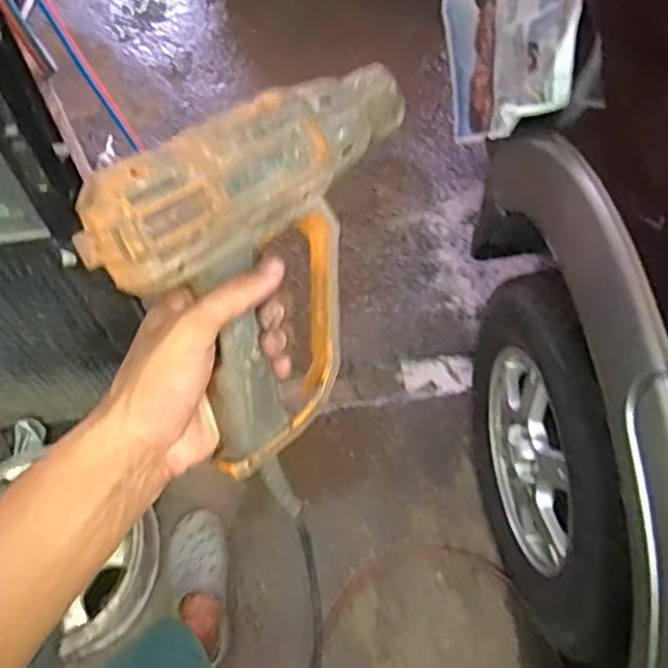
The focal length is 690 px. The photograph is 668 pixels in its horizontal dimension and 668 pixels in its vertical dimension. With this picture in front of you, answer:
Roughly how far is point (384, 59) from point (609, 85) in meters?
1.633

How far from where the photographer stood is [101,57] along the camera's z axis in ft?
6.525

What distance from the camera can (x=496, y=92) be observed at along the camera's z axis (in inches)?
44.38

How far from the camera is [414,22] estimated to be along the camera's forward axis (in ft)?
7.692

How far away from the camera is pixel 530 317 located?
114.4 centimetres

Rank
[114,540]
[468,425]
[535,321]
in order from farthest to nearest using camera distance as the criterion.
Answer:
[468,425]
[535,321]
[114,540]

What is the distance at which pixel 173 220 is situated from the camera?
34.8 cm

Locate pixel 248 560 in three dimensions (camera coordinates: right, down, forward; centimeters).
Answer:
(-17.5, 45.9, 141.6)

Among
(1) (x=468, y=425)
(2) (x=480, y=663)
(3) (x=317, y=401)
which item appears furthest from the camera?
(1) (x=468, y=425)

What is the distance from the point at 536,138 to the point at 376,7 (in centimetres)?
167.5

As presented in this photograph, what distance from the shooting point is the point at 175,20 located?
2112 millimetres

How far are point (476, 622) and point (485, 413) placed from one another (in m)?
0.406

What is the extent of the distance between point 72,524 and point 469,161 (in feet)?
5.548

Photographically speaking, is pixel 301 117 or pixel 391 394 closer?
pixel 301 117

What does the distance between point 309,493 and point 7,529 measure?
124.2 centimetres

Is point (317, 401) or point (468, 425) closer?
point (317, 401)

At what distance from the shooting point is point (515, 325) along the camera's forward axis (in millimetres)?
1200

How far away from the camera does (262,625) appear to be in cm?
137.5

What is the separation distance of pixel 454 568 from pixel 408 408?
13.47 inches

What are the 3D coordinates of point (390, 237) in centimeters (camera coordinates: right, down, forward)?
(14.4, -25.4, 181.0)

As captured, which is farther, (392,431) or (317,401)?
(392,431)

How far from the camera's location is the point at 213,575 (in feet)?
4.517

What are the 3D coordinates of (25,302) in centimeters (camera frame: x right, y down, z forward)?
(-48.8, -4.9, 104.7)
